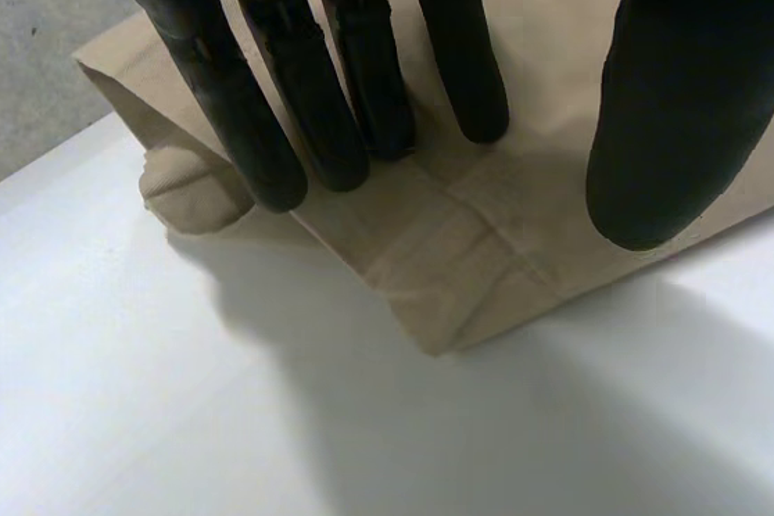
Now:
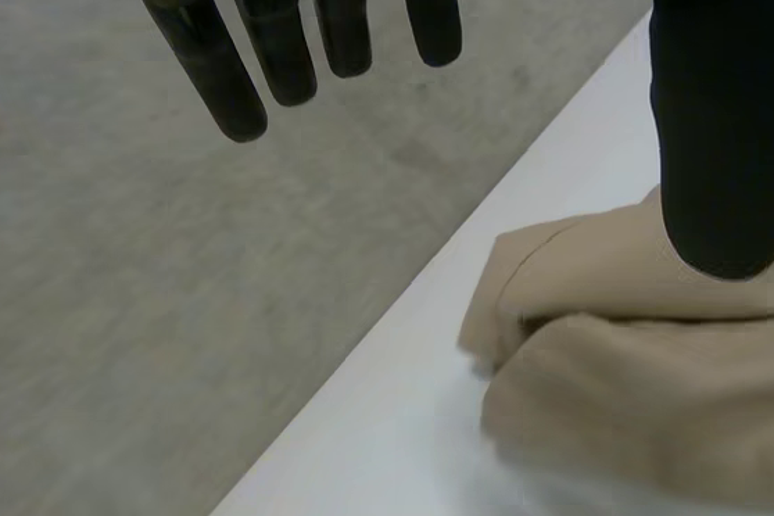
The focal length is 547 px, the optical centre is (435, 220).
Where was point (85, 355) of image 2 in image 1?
out of view
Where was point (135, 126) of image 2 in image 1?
out of view
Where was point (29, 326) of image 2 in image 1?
out of view
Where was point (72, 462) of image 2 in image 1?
out of view
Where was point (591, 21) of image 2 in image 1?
out of view
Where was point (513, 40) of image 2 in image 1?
out of view
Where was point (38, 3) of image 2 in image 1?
out of view
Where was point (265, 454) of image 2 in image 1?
[8, 178]
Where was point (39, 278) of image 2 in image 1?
out of view
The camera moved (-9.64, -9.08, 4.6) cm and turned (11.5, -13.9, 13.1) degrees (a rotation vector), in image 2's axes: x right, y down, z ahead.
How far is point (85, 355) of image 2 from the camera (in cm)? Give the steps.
Match in image 1: out of view, so can't triangulate
Depth by eye ≈ 52.4 cm
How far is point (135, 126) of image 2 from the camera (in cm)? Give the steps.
Match in image 1: out of view, so can't triangulate
Depth by eye ≈ 53.5 cm
